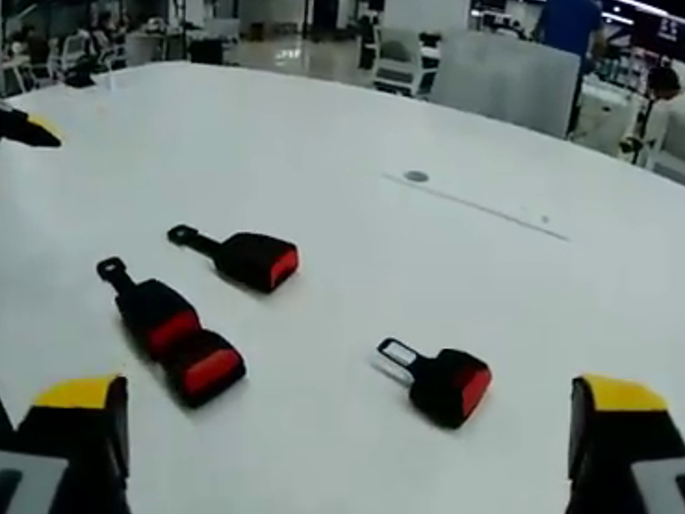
Q: Need to know the nearer one: the spot at (485,8) or the spot at (251,359).
A: The spot at (251,359).
Q: Please estimate how far the spot at (251,108) lies from the spot at (485,8). I need it in centimetres. A rough figure will do.
A: 628 centimeters.
Q: Under 18 centimeters from the camera, the spot at (626,331)?
A: No.
Q: Give me the depth of the spot at (136,166). I need it in centimetres. A rough figure will do.
A: 56 centimeters.
